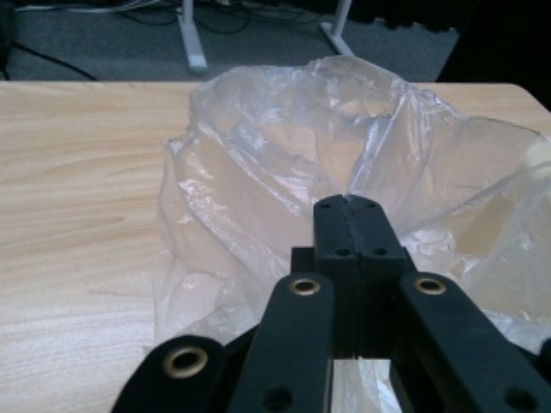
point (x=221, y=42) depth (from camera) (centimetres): 173.6
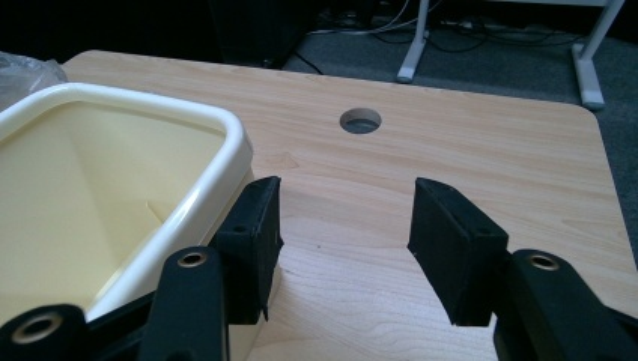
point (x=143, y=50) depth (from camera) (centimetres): 124.2
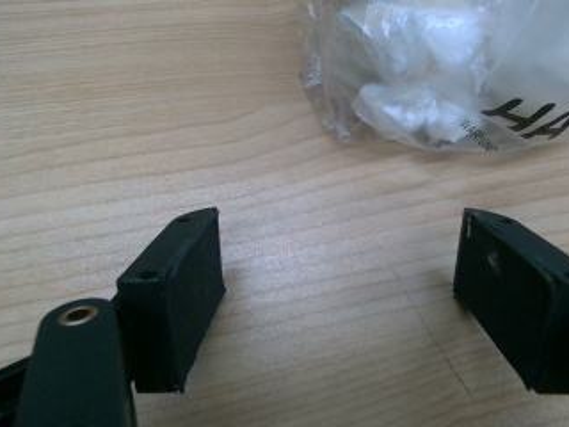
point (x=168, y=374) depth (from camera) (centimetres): 6.8
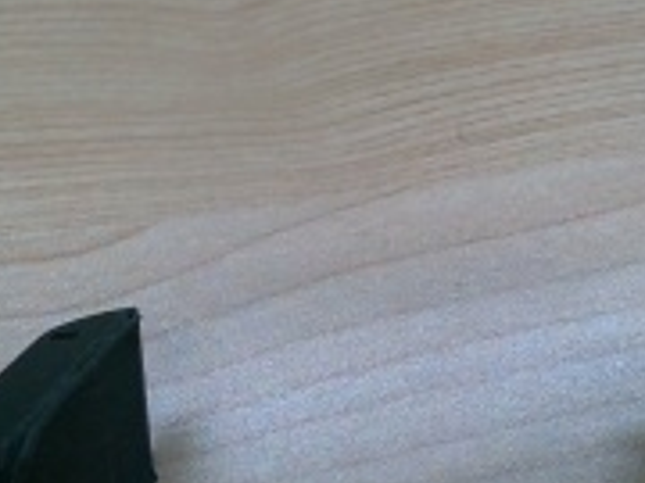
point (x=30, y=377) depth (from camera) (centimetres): 7.4
